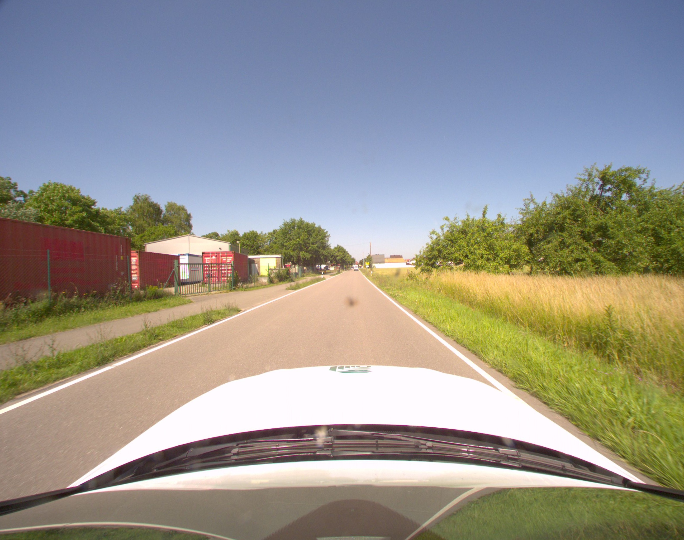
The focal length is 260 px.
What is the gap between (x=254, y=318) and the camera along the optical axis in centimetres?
808

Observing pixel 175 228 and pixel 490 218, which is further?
pixel 175 228

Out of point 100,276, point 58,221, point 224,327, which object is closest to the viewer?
point 224,327

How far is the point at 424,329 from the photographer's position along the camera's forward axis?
21.1ft

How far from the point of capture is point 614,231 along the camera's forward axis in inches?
545

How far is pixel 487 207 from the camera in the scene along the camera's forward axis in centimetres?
1754

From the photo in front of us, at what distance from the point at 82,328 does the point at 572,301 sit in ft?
38.5

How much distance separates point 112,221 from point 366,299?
2225 inches

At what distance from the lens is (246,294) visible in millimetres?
16013

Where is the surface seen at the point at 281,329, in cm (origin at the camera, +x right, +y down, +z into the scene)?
(-167, 154, 656)

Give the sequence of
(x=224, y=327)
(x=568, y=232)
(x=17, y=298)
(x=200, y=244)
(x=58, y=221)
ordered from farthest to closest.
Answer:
(x=58, y=221), (x=200, y=244), (x=568, y=232), (x=17, y=298), (x=224, y=327)

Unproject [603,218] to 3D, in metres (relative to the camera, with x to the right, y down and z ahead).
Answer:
(16.27, -3.12, 16.25)

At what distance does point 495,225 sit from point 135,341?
61.4 ft

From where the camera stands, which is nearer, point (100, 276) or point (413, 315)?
point (413, 315)

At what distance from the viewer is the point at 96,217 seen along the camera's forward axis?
139ft

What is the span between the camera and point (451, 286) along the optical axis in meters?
11.4

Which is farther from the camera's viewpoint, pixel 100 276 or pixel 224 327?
pixel 100 276

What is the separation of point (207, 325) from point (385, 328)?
4825mm

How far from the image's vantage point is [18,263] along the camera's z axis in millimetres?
7490

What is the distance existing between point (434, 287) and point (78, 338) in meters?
13.9

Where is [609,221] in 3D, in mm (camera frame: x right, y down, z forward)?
(14869, -2654, 14495)

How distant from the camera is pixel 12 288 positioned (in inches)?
287

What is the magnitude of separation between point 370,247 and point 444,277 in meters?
48.6
